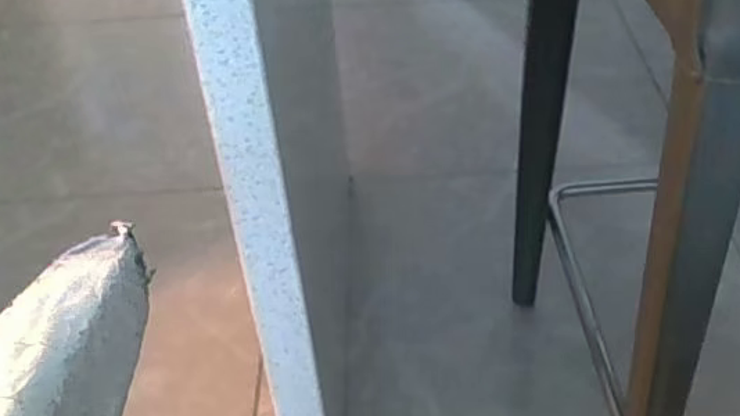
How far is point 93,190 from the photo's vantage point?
1.377 m

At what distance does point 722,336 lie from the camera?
3.412ft

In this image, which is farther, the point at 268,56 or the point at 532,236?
the point at 532,236

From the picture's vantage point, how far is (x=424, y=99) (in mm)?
1530

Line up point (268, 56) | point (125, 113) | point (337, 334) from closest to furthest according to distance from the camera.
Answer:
point (268, 56)
point (337, 334)
point (125, 113)

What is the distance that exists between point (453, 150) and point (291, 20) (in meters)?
0.699

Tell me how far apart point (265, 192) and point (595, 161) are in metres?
0.831

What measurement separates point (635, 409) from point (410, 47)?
1.166 m

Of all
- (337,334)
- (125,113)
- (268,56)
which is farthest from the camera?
(125,113)

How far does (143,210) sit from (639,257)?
0.706 metres

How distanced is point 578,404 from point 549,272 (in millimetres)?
230

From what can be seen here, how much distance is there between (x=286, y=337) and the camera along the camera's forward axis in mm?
710

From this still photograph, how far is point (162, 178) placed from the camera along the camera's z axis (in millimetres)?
1395

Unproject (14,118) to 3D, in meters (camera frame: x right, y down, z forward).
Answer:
(-0.595, -0.146, 1.570)

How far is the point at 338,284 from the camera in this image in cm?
101.8

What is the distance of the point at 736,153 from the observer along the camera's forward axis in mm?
478

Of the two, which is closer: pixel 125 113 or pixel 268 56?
pixel 268 56

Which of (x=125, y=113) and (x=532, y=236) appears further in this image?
(x=125, y=113)

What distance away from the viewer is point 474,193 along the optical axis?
1.307 meters

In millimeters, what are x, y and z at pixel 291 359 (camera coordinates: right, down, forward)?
(-62, 124, 724)

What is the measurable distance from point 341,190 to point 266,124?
0.501 m

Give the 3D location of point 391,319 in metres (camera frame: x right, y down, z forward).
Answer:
(0.029, 0.139, 1.103)

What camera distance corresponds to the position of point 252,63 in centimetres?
57.1
